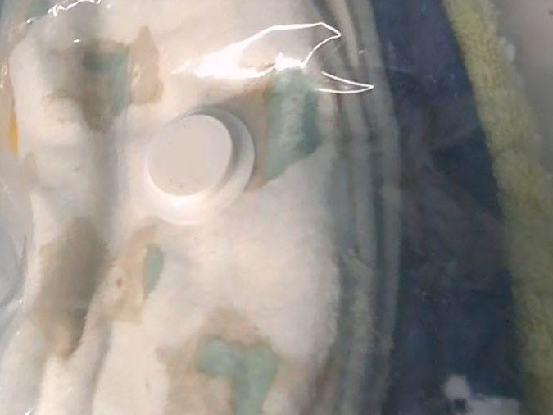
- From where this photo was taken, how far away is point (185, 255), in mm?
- ~208 millimeters.
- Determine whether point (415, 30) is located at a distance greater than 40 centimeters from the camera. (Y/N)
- N.
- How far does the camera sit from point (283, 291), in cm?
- ~18.6 centimeters.
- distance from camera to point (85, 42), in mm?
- ~278 millimeters.
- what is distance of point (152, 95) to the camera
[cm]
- ~24.6 centimeters.
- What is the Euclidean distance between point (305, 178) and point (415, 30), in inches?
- ~2.7 inches.
